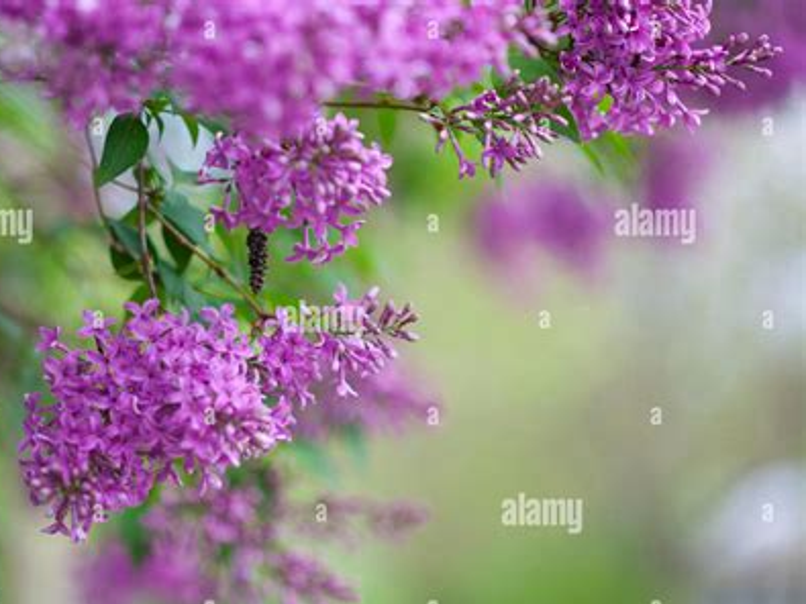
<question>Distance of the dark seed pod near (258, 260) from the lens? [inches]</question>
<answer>Somewhere near 27.3 inches.</answer>
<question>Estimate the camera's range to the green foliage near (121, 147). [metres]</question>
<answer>The camera is 0.661 metres from the green foliage near (121, 147).</answer>
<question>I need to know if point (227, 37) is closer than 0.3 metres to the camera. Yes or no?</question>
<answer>no</answer>
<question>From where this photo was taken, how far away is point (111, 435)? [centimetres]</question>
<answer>Estimated at 63.4 centimetres.</answer>
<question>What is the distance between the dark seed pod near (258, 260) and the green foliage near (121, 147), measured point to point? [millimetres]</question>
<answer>66 millimetres</answer>
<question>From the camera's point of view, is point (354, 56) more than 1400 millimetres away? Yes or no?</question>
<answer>no</answer>
